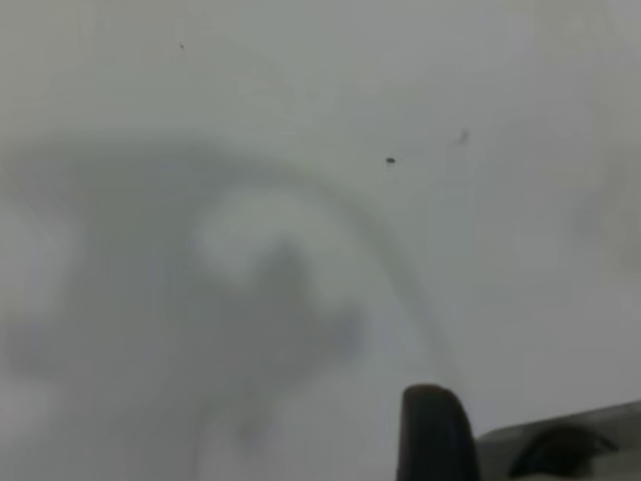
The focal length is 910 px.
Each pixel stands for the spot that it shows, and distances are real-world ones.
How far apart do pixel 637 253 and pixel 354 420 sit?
156 millimetres

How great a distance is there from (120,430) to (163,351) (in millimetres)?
41

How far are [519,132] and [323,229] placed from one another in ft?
0.334

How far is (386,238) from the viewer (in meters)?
0.423

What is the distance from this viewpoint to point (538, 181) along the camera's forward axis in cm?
43.2

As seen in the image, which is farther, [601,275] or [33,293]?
[601,275]

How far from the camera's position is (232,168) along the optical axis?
1.344ft

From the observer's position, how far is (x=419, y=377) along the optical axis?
1.414 feet

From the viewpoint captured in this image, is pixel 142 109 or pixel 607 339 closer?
pixel 142 109

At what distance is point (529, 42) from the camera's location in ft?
1.395

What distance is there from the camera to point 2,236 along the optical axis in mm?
397

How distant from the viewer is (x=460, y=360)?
17.07 inches

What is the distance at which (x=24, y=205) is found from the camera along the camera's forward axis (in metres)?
0.398

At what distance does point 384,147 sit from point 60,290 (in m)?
0.159

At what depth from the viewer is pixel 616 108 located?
0.435m

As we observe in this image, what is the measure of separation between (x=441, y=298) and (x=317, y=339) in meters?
0.061

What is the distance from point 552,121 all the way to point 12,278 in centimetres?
25.5

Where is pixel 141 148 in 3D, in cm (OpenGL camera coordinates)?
(-7.9, 4.1, -40.3)

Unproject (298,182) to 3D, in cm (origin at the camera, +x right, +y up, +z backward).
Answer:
(-1.0, 2.6, -41.4)

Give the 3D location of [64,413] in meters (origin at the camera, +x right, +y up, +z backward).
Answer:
(-0.114, -0.077, -0.407)

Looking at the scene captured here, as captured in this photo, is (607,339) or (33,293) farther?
(607,339)
